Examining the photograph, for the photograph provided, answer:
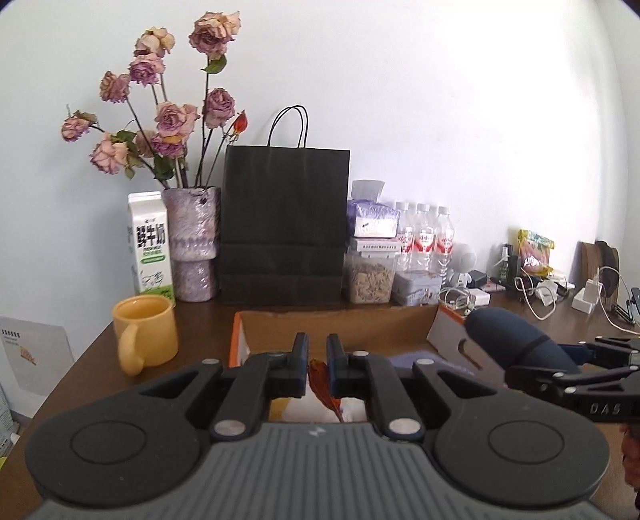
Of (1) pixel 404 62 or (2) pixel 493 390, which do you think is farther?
(1) pixel 404 62

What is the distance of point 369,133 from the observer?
673 millimetres

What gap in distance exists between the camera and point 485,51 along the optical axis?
0.644m

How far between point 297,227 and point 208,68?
0.348m

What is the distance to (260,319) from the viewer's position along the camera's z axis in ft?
1.352

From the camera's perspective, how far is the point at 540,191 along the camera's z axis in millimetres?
797

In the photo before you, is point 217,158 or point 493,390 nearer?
point 493,390

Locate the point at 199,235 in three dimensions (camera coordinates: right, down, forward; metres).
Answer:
(-0.235, -0.063, 0.560)

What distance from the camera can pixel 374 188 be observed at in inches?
23.55

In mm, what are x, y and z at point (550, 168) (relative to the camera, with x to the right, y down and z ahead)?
(824, -351, 782)

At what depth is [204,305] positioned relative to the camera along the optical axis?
1.930 ft

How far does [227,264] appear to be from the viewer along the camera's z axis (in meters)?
0.593

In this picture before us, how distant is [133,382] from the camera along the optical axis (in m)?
0.318

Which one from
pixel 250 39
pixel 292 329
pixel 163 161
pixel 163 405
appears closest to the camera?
pixel 163 405

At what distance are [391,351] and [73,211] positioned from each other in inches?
32.76

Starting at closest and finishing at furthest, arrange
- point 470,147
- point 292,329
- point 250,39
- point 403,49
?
point 292,329
point 250,39
point 403,49
point 470,147

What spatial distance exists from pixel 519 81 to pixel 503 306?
2.463 feet

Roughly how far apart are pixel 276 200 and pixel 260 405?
0.543 metres

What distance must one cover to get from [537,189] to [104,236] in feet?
4.337

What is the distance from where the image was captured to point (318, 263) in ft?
2.024

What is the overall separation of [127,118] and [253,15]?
406mm

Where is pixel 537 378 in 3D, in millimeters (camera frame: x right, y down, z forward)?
(154, 78, 157)

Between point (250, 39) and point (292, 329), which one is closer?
point (292, 329)
